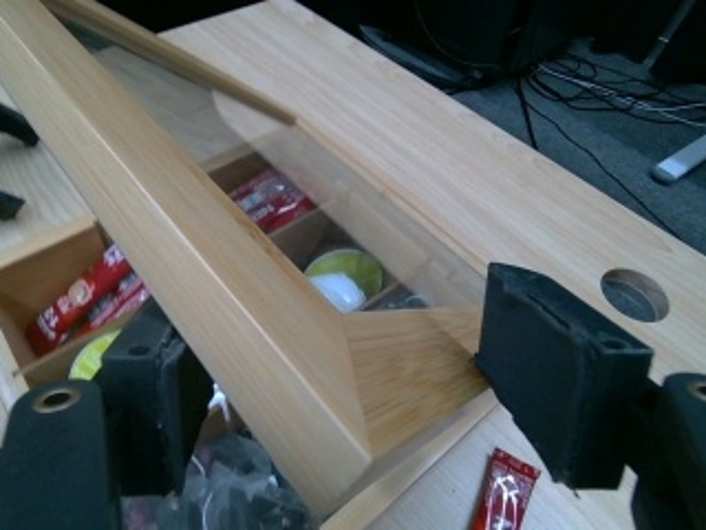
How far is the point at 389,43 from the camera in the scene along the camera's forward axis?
168.1 cm

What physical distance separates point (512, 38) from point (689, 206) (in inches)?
29.19

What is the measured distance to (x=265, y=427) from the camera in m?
0.06

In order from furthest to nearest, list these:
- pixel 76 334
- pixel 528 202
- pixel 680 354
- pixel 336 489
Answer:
pixel 528 202 → pixel 680 354 → pixel 76 334 → pixel 336 489

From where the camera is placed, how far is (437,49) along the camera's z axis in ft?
5.37

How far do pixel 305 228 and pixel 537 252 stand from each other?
206mm

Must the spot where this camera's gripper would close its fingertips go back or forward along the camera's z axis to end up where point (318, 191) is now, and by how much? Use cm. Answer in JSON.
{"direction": "forward", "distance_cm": 21.3}

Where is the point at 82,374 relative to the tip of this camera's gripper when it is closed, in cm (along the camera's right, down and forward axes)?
(-12.6, 4.5, 10.3)

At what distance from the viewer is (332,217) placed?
308 millimetres

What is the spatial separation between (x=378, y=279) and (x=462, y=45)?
5.038ft

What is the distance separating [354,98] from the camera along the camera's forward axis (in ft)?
1.66

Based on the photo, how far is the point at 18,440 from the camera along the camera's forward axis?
52 millimetres

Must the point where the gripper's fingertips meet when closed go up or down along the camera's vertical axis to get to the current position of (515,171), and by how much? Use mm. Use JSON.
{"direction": "up", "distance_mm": 94}

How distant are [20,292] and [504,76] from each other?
1.76 m

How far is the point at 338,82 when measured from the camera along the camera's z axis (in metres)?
0.52

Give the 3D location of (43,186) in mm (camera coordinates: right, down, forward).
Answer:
(-261, -66, 380)

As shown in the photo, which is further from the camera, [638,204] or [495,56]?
[495,56]

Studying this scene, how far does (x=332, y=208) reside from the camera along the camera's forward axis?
312 millimetres

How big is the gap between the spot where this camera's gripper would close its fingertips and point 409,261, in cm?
18.3

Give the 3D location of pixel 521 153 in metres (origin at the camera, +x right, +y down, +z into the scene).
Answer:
(0.161, -0.107, 0.478)

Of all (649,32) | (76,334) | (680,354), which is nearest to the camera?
(76,334)

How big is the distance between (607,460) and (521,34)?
178.5cm

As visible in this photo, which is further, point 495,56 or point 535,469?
point 495,56

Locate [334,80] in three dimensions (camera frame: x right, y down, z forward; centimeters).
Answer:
(-2.1, -20.0, 52.1)

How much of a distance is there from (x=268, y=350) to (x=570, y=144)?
5.691 ft

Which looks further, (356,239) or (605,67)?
(605,67)

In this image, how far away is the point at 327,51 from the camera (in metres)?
0.56
